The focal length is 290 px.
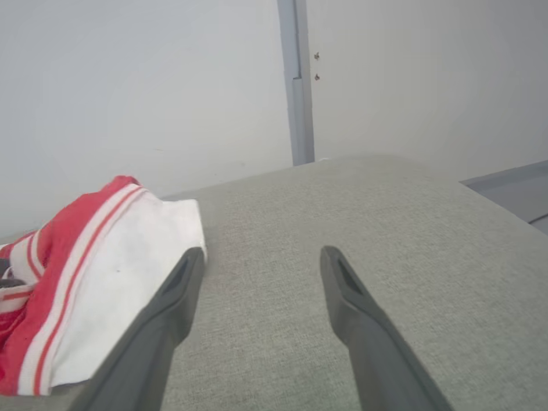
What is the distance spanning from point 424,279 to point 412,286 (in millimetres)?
13

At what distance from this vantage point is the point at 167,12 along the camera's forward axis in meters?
0.443

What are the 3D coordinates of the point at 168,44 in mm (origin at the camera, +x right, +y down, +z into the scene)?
(-177, -271, 464)

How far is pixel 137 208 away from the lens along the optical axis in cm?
23.6

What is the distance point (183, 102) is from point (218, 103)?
63 millimetres

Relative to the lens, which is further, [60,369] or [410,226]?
[410,226]

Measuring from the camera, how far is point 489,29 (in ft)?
2.073

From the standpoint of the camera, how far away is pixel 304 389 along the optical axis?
171 millimetres

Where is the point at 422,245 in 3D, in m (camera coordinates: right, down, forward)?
(0.132, 0.036, 0.263)

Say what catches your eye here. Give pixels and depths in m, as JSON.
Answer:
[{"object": "pale wall", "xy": [58, 84], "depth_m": 0.440}]

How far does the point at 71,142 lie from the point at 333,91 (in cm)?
52.1

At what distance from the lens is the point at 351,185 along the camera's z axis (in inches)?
14.20

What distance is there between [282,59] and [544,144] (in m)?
0.842

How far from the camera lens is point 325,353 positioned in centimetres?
18.8

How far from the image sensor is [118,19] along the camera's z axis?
1.400 ft

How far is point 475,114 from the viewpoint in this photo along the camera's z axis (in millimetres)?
732

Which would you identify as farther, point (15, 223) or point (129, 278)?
point (15, 223)

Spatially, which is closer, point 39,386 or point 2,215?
point 39,386
